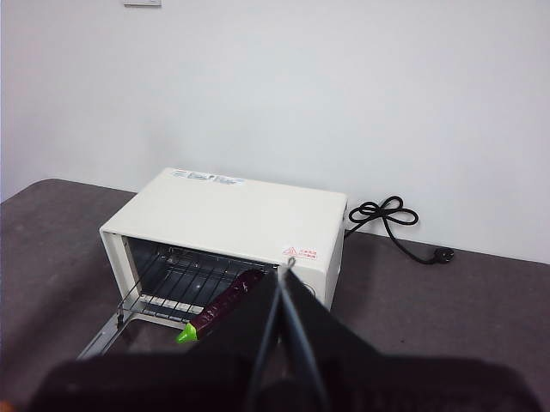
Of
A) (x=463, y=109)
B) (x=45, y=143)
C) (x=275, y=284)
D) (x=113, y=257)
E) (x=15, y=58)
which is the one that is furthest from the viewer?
(x=45, y=143)

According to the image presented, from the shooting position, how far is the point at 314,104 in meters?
0.800

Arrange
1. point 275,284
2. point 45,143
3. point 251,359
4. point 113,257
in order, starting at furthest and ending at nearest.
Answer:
point 45,143, point 113,257, point 275,284, point 251,359

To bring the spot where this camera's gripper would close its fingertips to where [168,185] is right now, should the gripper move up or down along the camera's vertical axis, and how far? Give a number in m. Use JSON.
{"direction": "up", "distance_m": 0.061}

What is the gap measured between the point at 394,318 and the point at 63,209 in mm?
843

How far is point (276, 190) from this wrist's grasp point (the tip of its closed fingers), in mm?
566

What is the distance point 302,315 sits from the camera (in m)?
0.096

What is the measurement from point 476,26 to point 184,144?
65.3 centimetres

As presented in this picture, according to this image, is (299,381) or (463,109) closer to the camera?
(299,381)

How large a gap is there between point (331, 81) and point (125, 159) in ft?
1.898

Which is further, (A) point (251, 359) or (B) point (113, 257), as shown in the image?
(B) point (113, 257)

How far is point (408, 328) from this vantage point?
699 millimetres

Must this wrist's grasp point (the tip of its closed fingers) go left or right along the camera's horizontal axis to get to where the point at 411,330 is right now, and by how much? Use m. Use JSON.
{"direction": "right", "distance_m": 0.231}

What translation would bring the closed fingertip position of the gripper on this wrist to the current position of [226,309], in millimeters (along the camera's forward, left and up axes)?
(455, 84, -133)

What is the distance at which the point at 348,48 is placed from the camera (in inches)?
28.62

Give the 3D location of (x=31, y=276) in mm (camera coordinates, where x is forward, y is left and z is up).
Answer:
(790, 509, -146)

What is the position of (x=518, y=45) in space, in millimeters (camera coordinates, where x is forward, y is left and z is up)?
(650, -396, 269)

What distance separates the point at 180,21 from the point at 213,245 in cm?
49.4

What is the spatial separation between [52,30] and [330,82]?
637 millimetres

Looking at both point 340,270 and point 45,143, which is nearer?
point 340,270

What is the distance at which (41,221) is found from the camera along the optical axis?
95.4 cm

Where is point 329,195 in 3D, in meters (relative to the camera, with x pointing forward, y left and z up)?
(0.684, -0.084, 0.017)

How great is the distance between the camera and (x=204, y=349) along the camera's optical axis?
0.079 meters

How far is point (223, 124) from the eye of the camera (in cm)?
88.3

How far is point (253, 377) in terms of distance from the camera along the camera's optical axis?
0.258 ft

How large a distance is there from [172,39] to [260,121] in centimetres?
24.7

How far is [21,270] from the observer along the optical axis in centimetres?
80.5
